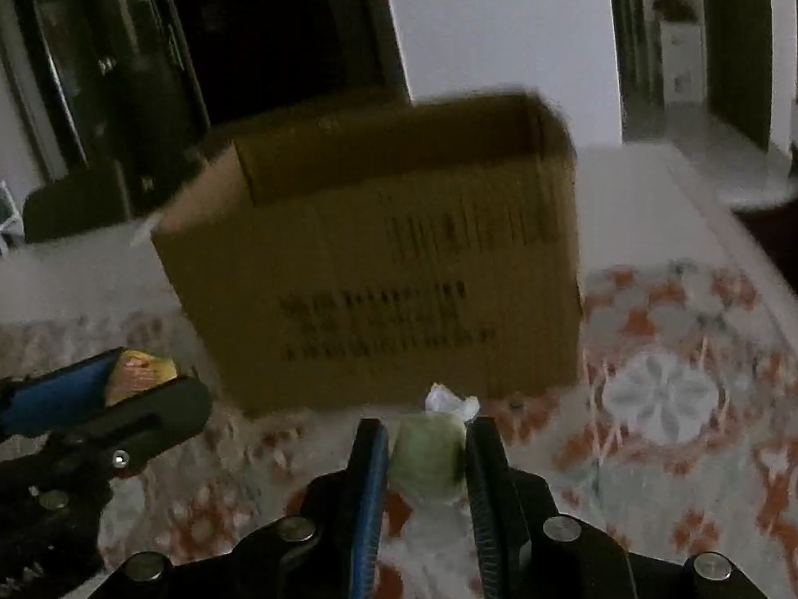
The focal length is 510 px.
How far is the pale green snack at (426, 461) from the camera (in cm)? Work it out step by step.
Physical size ≈ 2.2 cm
Edges: (424, 500), (429, 412)
Size in the image = √((429 - 424)² + (500 - 412)²) = 88 px
Depth = focal length · physical size / size in the image = 510 · 2.2 / 88 = 12.8 cm
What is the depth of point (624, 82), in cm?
329.5
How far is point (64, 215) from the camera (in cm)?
82.4
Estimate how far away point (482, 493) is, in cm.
9.1
